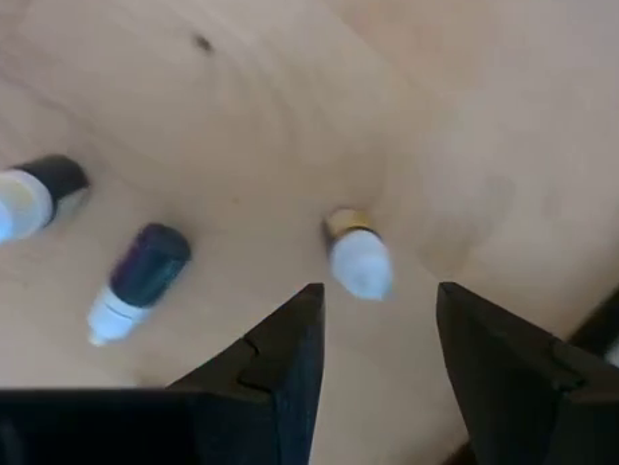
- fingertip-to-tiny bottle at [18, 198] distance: 10.3 centimetres
